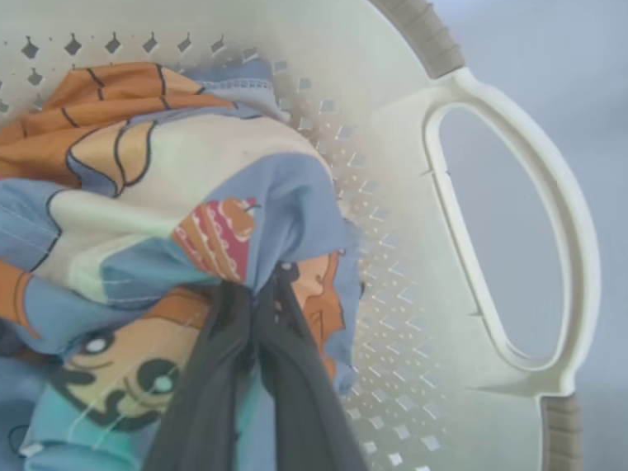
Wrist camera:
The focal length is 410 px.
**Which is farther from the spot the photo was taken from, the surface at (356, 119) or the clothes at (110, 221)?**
The surface at (356, 119)

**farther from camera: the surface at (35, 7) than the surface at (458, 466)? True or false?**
False

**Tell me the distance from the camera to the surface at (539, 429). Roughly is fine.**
0.15m

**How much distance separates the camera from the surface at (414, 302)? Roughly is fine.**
0.17m

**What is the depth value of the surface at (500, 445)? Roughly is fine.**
0.15m

